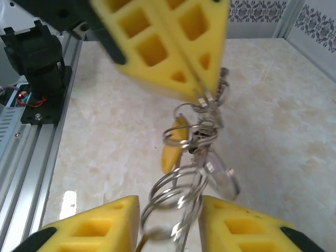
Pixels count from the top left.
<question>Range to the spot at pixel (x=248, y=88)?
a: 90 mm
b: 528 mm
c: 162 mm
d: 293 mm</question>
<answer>b</answer>
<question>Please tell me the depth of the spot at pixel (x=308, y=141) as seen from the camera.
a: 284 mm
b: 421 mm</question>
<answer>b</answer>
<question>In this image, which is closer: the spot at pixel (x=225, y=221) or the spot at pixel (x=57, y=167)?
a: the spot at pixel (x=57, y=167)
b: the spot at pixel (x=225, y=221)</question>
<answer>b</answer>
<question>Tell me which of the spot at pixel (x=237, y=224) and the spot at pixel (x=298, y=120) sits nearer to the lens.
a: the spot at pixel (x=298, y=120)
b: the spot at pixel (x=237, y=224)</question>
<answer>b</answer>
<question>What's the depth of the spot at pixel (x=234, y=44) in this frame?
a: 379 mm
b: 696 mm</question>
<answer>b</answer>
